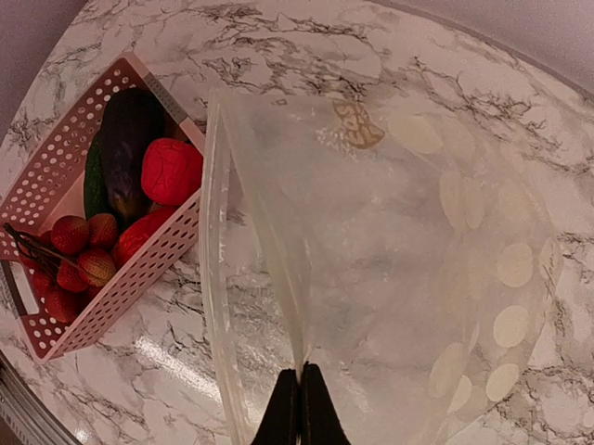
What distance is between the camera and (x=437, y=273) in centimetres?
26.2

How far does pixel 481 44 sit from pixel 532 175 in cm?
17.3

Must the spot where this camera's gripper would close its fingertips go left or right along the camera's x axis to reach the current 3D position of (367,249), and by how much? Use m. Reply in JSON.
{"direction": "right", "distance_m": 0.066}

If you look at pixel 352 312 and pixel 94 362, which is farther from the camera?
pixel 94 362

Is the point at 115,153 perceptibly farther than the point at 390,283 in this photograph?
Yes

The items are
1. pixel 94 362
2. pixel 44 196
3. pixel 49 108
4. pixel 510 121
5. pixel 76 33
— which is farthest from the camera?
pixel 76 33

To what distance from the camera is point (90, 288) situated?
0.928 ft

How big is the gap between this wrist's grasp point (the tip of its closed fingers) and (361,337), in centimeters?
18.0

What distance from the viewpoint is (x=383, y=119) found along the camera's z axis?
296 millimetres

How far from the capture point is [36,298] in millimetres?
296

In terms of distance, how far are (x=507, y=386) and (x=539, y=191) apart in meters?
0.201

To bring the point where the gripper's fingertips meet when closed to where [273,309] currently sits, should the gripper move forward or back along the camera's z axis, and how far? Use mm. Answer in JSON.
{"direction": "forward", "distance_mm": 190}

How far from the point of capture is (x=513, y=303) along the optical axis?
0.248m

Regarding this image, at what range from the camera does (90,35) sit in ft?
1.416

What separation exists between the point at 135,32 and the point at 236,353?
47.7 cm

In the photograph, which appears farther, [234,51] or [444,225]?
[234,51]

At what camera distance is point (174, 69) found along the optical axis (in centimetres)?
36.9

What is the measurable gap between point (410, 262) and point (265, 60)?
10.74 inches

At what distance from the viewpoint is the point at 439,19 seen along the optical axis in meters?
0.316

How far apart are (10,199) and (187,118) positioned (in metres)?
0.277

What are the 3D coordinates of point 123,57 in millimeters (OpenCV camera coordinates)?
(-179, -176, 285)

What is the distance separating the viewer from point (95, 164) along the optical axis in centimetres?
31.4

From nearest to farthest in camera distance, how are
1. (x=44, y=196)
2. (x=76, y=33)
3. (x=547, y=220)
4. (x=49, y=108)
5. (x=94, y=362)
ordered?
1. (x=547, y=220)
2. (x=94, y=362)
3. (x=44, y=196)
4. (x=49, y=108)
5. (x=76, y=33)

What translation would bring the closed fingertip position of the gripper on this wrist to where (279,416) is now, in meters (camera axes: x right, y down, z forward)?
(-0.003, -0.005, -0.027)

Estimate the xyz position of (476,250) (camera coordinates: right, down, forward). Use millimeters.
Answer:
(171, 28, 258)

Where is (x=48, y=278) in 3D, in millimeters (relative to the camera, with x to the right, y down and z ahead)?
(-255, 62, 269)

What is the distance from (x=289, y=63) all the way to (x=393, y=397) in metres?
0.363
